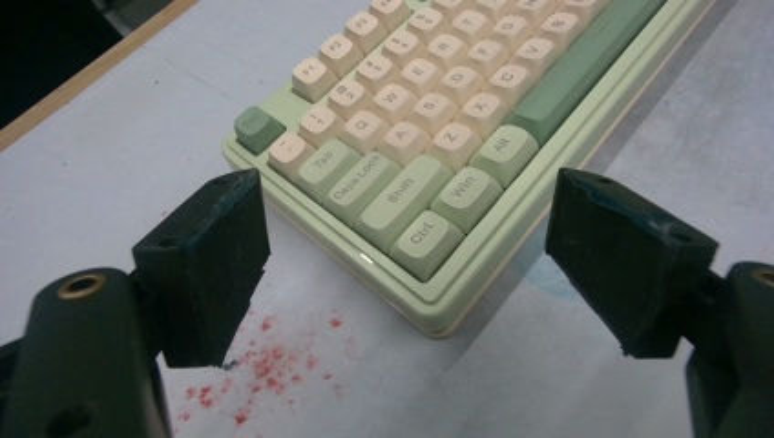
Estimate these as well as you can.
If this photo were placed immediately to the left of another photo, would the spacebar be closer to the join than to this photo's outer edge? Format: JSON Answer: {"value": "yes"}
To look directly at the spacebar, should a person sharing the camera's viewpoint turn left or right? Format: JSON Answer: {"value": "right"}
